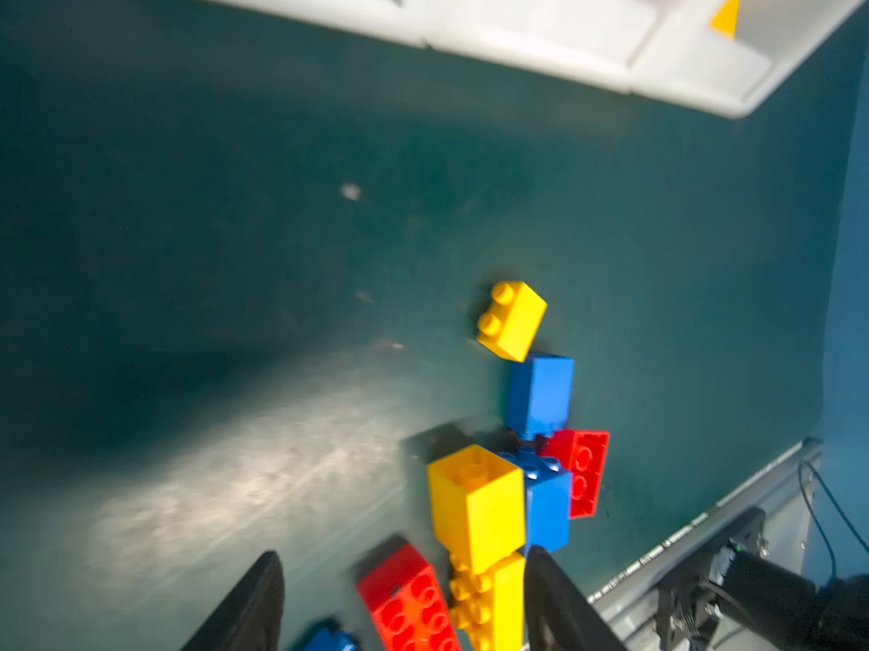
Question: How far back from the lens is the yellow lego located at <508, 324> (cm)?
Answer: The camera is 18.1 cm from the yellow lego located at <508, 324>.

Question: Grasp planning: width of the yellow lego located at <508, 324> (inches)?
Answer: roughly 1.0 in

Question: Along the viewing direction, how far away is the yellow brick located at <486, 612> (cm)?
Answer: The camera is 18.3 cm from the yellow brick located at <486, 612>.

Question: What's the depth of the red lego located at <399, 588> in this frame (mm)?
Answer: The camera is 169 mm from the red lego located at <399, 588>.

